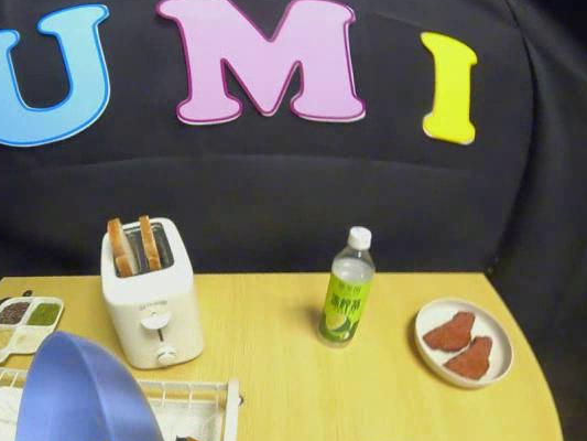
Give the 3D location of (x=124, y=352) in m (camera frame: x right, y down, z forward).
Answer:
(-0.233, 0.213, 0.436)

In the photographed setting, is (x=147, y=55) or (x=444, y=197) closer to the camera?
(x=147, y=55)

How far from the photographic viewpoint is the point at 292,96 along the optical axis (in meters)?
0.62

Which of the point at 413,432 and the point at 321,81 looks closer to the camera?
the point at 413,432

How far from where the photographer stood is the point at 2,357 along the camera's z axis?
392 mm

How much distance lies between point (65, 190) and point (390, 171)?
650 mm

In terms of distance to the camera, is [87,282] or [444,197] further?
[444,197]

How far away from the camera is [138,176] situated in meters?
0.62

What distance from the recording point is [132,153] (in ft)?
1.97

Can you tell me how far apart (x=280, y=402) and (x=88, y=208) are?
54.1 centimetres

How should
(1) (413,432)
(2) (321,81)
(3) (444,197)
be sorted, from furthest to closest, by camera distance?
(3) (444,197), (2) (321,81), (1) (413,432)

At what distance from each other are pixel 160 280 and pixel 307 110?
0.43m

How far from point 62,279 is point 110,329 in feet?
0.72

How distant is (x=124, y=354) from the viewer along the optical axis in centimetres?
46.2

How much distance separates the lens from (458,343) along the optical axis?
546mm

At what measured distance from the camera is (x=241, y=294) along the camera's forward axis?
638mm

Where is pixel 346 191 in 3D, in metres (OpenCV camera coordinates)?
(0.110, -0.070, 0.736)

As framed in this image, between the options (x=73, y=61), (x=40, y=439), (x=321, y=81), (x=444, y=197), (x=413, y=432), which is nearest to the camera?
(x=40, y=439)

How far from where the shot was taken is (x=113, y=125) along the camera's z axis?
0.56m

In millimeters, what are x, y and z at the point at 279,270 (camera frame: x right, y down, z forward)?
(-31, 125, 793)

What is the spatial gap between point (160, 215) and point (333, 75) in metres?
0.46

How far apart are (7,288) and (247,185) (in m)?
0.57

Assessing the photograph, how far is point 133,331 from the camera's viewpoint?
407 millimetres
